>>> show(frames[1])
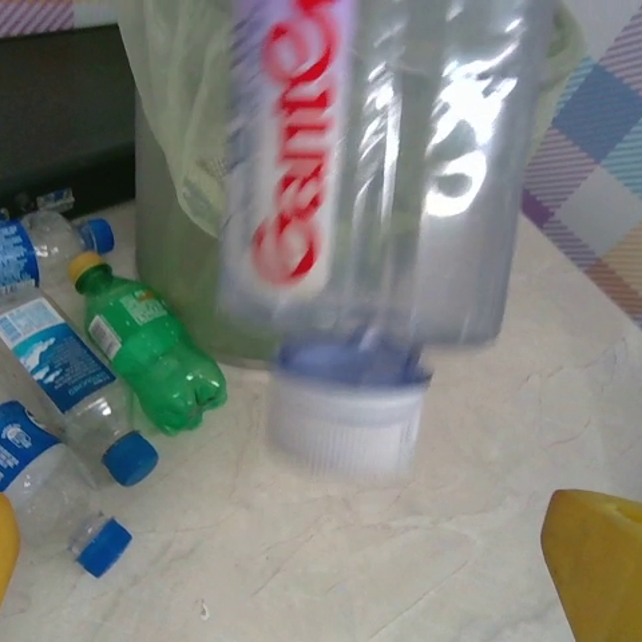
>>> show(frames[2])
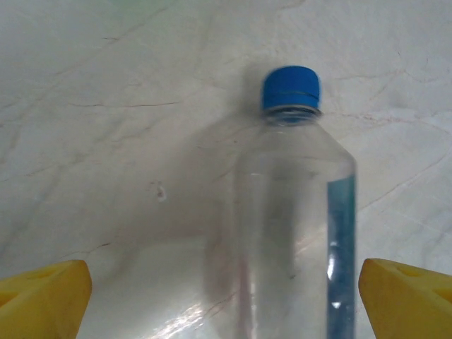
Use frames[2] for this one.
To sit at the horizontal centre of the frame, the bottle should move left.
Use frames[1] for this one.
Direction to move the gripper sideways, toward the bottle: left.
